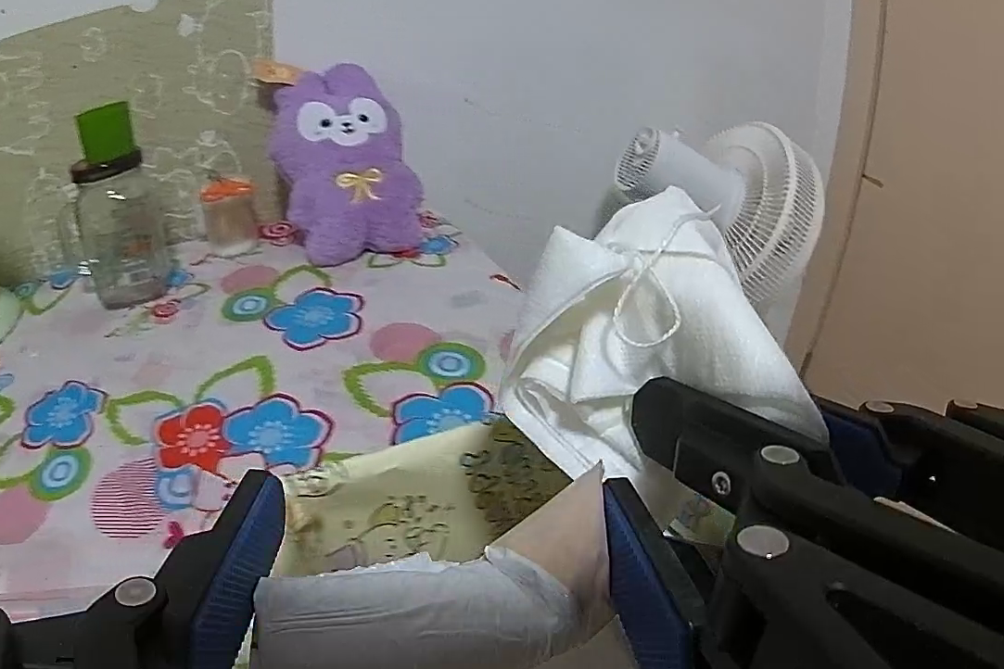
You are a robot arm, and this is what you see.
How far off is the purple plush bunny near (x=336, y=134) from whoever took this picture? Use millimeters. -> around 524 millimeters
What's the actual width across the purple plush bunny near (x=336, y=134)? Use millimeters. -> around 116 millimeters
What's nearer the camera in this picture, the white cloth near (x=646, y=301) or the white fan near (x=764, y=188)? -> the white cloth
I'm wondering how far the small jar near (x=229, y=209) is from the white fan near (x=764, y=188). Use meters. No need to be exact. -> around 0.62 meters
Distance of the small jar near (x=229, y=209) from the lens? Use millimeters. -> around 536 millimeters
